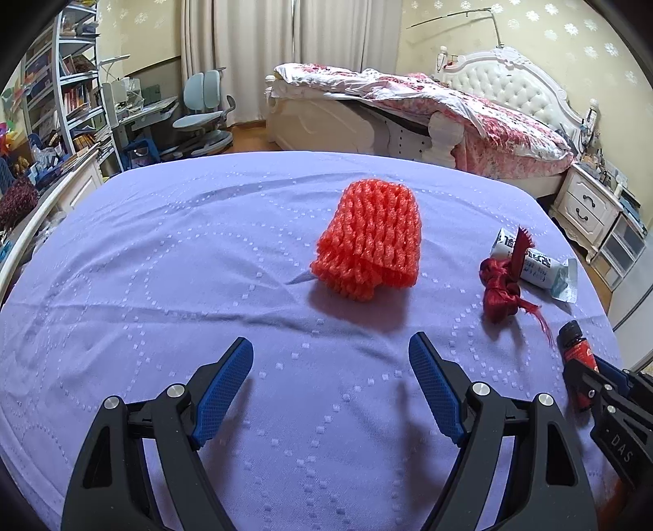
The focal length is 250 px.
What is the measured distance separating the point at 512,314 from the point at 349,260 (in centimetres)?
12.2

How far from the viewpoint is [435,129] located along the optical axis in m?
0.49

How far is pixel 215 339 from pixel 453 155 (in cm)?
67.1

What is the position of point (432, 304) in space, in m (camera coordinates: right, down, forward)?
(0.069, 0.020, 0.154)

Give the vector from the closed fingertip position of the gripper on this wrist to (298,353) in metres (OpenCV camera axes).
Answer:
(-0.016, 0.008, 0.001)

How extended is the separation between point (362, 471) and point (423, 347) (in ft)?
0.21

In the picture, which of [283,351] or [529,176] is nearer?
[283,351]

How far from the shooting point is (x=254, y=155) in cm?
31.5

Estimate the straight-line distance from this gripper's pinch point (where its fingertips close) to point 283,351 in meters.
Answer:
0.03

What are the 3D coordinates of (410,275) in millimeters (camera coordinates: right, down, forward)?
(44, 0, 130)

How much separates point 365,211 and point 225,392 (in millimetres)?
113

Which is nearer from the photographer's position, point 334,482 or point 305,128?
point 334,482

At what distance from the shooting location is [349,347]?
13.4 centimetres

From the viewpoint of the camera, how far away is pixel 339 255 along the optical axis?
138 mm

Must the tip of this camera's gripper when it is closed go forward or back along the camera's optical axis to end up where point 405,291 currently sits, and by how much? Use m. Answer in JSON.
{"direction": "forward", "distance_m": 0.031}

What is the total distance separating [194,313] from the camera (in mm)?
143

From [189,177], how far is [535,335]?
1.327 feet

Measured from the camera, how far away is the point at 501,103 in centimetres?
151.2

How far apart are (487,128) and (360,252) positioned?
0.74 m

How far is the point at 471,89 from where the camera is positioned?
1.72m

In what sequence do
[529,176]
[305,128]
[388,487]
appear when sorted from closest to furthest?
[388,487] → [529,176] → [305,128]

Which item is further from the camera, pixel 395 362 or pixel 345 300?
pixel 345 300

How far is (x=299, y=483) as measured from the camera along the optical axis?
0.09m

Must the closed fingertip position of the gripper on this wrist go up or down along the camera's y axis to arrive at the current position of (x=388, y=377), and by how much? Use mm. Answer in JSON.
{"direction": "down", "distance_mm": 20}

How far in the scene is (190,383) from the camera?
7.7cm

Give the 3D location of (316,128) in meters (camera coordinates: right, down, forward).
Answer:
(-0.057, -0.744, 1.127)

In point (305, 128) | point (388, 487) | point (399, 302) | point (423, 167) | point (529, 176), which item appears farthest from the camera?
point (305, 128)
